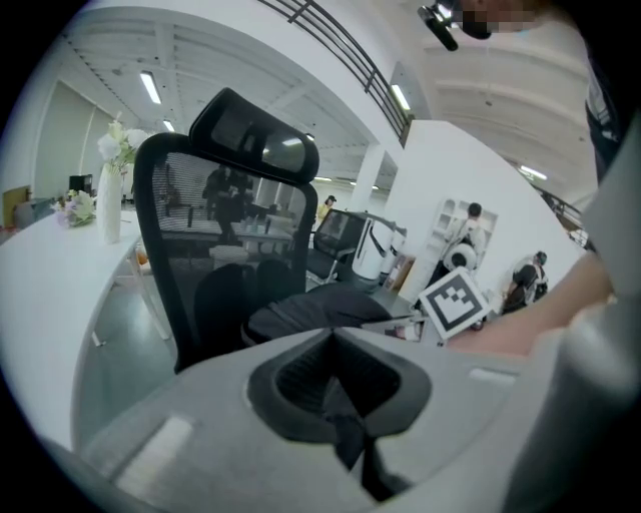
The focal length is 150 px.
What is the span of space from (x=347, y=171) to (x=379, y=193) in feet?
4.20

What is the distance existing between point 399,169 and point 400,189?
18.70 inches

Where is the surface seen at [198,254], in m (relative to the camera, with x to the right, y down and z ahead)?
(-0.277, 0.001, 0.272)

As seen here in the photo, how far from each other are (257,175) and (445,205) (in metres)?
3.09

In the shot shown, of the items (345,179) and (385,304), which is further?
(345,179)

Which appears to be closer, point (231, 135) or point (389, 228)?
point (231, 135)

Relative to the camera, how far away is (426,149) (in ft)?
7.93

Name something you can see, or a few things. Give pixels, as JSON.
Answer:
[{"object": "bag", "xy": [310, 313]}]

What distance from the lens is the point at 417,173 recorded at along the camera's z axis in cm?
258.4

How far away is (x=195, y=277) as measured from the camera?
267 millimetres

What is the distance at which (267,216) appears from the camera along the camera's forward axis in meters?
0.42

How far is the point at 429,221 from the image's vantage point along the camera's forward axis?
8.134 ft

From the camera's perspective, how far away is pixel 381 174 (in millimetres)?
3815

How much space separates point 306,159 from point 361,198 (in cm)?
230.5

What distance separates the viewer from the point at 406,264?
2394 mm

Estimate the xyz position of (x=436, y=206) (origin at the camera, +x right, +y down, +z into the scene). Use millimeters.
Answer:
(2032, -888, 2390)

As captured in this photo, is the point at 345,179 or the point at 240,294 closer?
the point at 240,294

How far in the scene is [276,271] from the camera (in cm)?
45.9
